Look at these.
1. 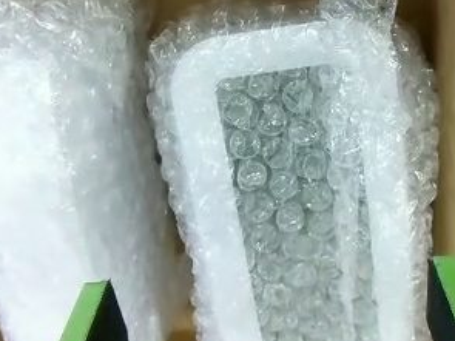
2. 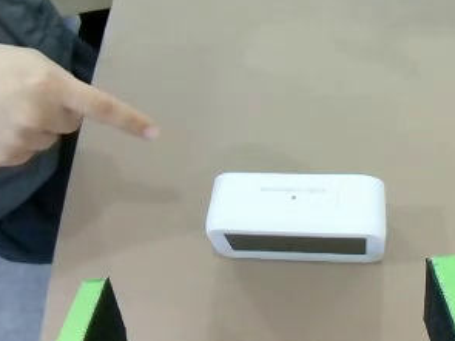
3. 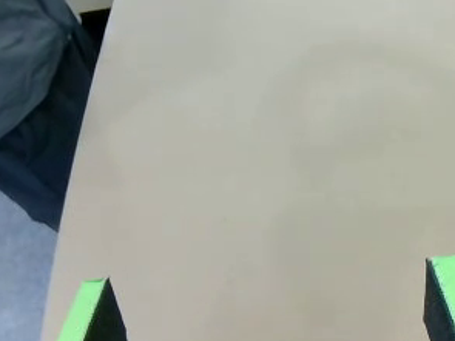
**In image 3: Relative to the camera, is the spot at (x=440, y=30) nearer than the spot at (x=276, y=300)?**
no

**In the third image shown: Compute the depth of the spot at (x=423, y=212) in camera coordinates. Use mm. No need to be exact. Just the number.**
457

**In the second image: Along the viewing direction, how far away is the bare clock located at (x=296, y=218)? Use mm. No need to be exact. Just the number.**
404

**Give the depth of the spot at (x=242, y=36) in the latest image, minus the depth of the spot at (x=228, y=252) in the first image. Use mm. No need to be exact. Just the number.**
401

